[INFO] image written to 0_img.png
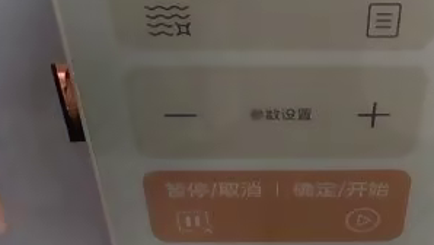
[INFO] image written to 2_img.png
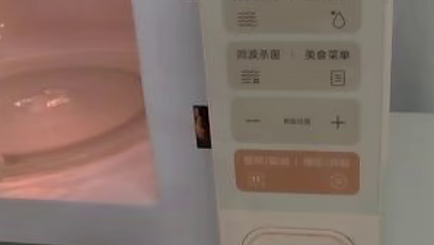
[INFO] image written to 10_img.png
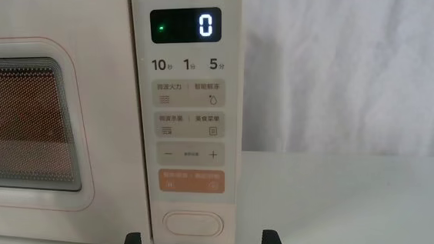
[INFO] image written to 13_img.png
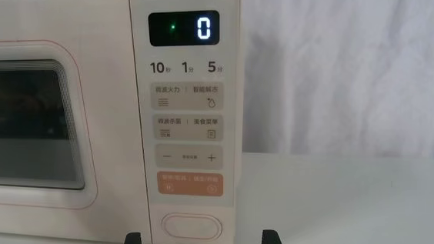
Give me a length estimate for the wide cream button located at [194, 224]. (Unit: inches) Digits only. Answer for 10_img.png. 2.3
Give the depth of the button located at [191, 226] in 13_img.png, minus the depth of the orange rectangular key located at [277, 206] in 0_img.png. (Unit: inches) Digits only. 6.2
